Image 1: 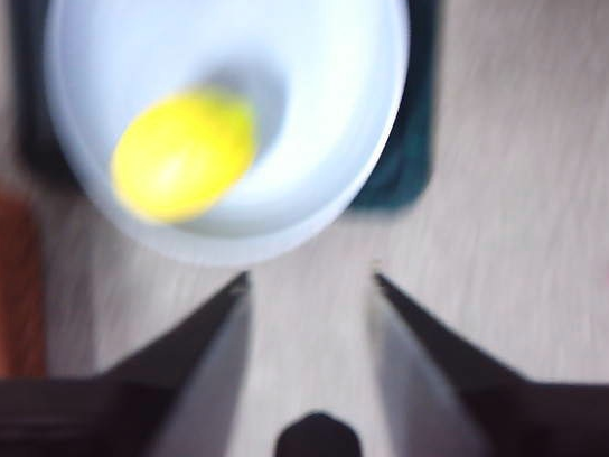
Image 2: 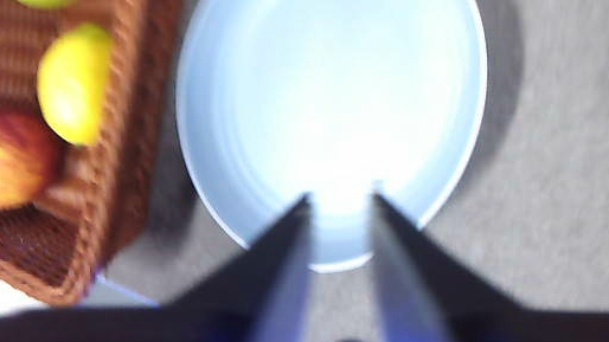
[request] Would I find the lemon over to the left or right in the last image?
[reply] Left.
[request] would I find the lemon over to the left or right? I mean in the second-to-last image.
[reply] Left.
